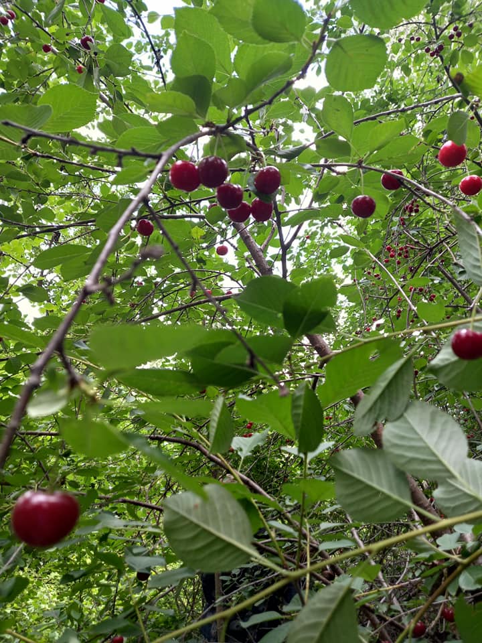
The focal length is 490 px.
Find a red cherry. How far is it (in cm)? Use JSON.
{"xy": [44, 517], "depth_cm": 14.4}
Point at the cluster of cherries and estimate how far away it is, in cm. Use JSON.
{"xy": [227, 191], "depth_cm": 30.2}
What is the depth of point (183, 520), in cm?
16.9
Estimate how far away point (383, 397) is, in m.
0.185
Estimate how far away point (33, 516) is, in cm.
14.3
